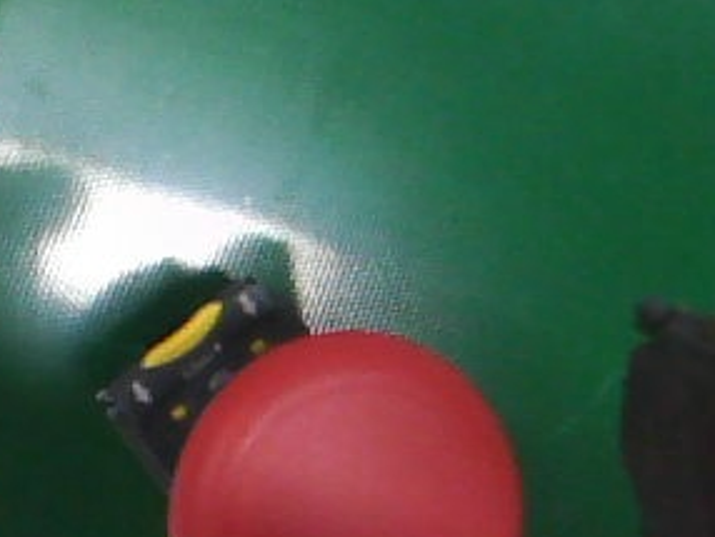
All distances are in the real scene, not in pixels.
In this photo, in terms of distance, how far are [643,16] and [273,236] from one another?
0.078m

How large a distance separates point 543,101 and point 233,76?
0.056 m

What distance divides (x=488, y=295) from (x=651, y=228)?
0.107 feet

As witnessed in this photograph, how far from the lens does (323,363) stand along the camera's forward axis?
140 mm

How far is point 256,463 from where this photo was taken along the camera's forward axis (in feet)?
0.448

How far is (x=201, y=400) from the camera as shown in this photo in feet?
0.600

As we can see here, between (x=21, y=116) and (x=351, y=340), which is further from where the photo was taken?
(x=21, y=116)

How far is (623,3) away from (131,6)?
8.8cm

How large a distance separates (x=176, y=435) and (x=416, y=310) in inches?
2.00

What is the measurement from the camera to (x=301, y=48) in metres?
0.205

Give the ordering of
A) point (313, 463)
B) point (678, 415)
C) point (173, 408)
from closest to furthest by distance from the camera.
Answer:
point (678, 415), point (313, 463), point (173, 408)

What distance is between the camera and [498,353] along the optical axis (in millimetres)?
218

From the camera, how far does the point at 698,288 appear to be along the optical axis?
228mm

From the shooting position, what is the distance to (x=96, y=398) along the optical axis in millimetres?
198

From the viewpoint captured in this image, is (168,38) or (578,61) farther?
(578,61)

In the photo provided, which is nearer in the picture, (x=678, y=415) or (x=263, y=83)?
(x=678, y=415)

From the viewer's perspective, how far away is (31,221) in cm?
19.3

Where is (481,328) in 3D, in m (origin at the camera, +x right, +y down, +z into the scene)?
(0.021, 0.010, 0.216)

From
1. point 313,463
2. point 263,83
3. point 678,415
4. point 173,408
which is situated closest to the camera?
point 678,415

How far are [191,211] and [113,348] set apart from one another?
0.083 feet

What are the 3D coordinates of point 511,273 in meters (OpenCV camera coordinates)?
(0.026, 0.001, 0.217)

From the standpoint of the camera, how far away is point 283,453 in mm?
137

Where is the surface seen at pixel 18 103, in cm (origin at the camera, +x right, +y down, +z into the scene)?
(-5.4, -2.6, 19.2)
